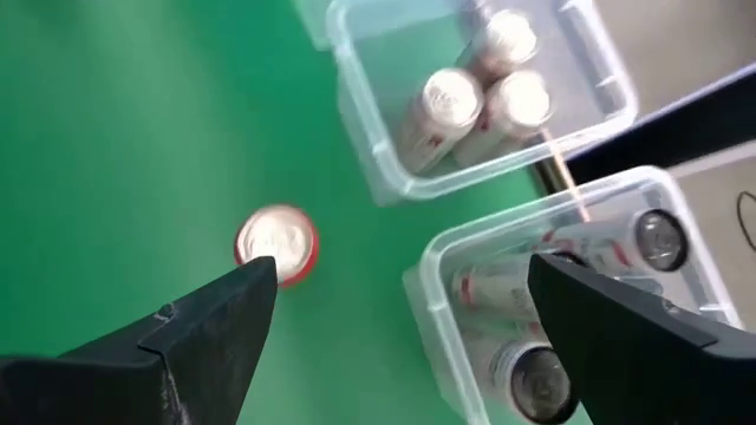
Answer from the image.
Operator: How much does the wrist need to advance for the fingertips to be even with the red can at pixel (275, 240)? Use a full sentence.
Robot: Counting only the direction the gripper points, the red can at pixel (275, 240) is ahead of the jaw tips by 17.0 centimetres.
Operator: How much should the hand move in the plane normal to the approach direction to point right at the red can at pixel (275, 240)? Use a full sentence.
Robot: Aligning the claw with the red can at pixel (275, 240) in the gripper's own frame takes 8.7 centimetres to the left and 6.7 centimetres down.
